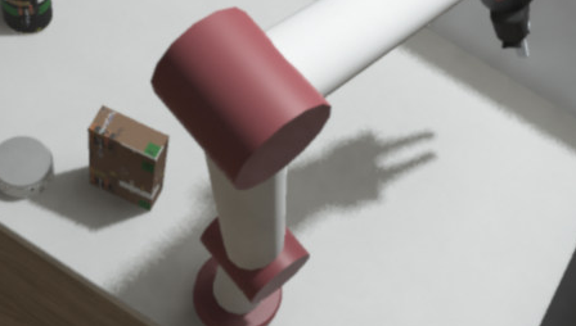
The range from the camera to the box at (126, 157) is 3.9 feet.
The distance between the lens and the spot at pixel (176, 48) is 2.1 feet.
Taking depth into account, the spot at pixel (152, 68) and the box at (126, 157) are 0.9 feet apart.
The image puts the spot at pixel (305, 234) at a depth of 4.3 feet.
